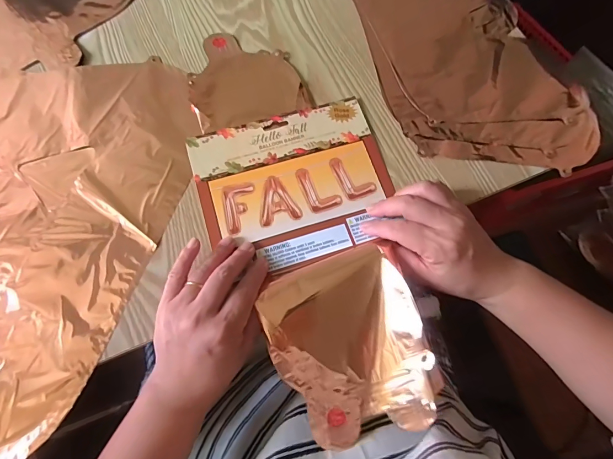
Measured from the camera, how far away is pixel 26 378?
0.303 meters

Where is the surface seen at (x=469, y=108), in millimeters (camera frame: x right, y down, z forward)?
(184, -137, 396)

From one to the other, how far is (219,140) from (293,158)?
8.2cm

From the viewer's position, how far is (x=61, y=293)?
0.320 meters

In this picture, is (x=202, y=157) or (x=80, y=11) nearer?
(x=202, y=157)

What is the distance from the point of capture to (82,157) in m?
0.358

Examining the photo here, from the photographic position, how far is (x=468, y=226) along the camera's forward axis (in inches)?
11.94

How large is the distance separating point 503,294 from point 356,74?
0.280 metres

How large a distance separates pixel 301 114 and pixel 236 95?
0.078 meters

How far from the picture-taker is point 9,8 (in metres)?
0.414

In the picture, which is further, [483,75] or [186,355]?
[483,75]

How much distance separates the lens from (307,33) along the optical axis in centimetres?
42.2

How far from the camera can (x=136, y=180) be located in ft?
1.163

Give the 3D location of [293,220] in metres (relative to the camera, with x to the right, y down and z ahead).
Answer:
(-0.013, -0.010, 0.350)

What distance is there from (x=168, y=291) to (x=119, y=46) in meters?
0.311

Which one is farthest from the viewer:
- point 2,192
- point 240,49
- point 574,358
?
point 240,49

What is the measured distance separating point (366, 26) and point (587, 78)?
58.0cm

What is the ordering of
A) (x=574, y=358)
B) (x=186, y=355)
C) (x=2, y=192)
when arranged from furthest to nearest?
(x=2, y=192), (x=574, y=358), (x=186, y=355)

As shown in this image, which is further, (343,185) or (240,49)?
(240,49)

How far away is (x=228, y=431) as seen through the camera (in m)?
0.393

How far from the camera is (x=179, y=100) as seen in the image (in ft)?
1.246

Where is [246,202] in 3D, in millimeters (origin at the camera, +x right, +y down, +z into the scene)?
(-60, -28, 352)

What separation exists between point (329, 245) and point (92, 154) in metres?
0.264
